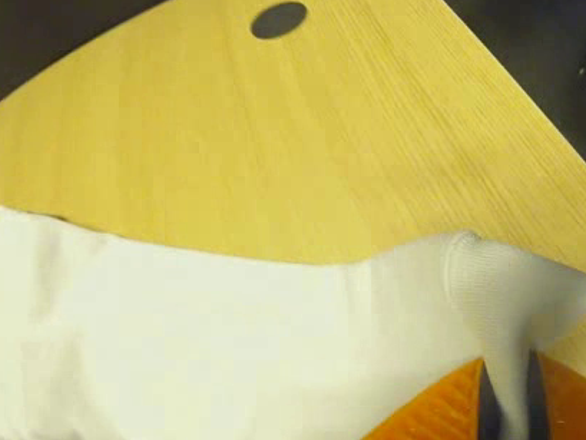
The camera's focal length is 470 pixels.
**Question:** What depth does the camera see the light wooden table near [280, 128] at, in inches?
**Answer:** 12.8

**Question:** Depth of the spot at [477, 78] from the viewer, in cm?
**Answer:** 28.2

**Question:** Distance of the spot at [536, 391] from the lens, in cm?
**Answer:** 10.9

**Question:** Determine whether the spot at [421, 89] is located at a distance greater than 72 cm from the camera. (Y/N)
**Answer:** N

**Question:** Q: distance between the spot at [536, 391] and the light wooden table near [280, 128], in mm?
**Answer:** 262

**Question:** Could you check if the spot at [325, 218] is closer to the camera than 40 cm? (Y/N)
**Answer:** Y

